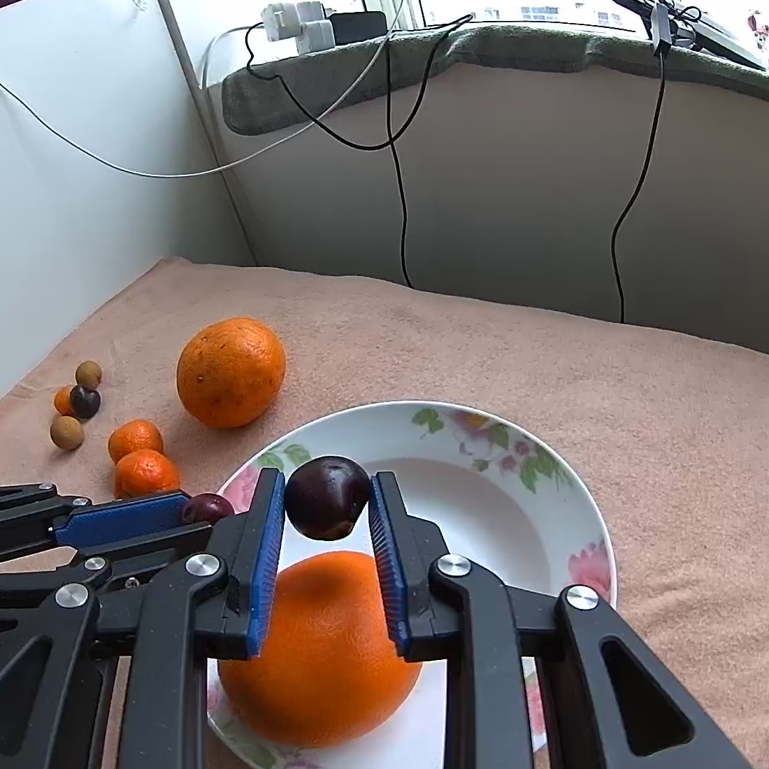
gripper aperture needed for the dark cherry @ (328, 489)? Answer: 2.1 centimeters
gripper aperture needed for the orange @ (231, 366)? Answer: 6.9 centimeters
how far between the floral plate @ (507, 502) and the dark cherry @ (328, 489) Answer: 10.3 centimeters
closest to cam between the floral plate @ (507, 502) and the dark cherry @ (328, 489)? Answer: the dark cherry
